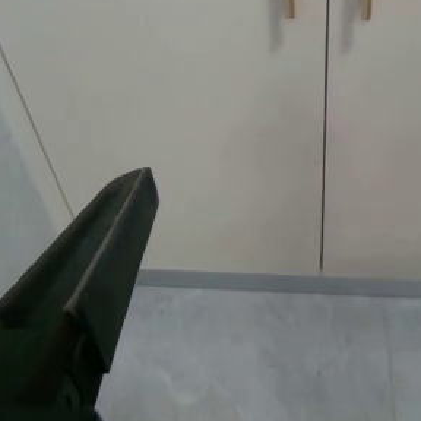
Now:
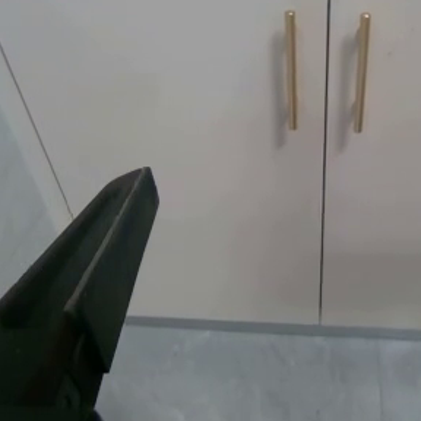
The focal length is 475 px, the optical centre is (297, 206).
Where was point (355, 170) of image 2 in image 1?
[362, 77]
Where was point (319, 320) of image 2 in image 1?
[320, 271]
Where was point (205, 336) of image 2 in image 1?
[195, 295]
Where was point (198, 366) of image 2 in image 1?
[186, 324]
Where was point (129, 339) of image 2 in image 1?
hidden
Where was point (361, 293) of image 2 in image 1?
[368, 236]
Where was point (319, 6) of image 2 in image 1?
out of view
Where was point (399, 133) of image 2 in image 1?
[414, 28]
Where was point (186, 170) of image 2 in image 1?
[169, 80]
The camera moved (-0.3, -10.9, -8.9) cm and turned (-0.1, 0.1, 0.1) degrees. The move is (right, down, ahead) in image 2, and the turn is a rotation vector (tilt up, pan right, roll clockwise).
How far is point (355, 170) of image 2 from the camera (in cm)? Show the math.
Match in image 1: (362, 77)
Lens distortion: small
Corrected for the turn = (362, 77) rotated by (0.1, -0.1, -0.1) degrees = (361, 76)
Shift in y = 76 - 170 = -94 px
Pixels from centre = 76 - 206 = -130 px
Depth = (focal length * move down - pixels from centre * move ahead) / shift = (475 * (-10.9) - (-130) * (-8.9)) / (-94) = (-5177.5 - 1157) / (-94) = -6334.5 / (-94) = 67.4 cm
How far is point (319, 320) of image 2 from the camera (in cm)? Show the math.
Match in image 1: (320, 271)
Lens distortion: small
Corrected for the turn = (320, 271) rotated by (0.1, -0.1, -0.1) degrees = (319, 270)
Shift in y = 270 - 320 = -50 px
Pixels from centre = 270 - 206 = 64 px
Depth = (focal length * move down - pixels from centre * move ahead) / shift = (475 * (-10.9) - 64 * (-8.9)) / (-50) = (-5177.5 - (-569.6)) / (-50) = -4607.9 / (-50) = 92.2 cm
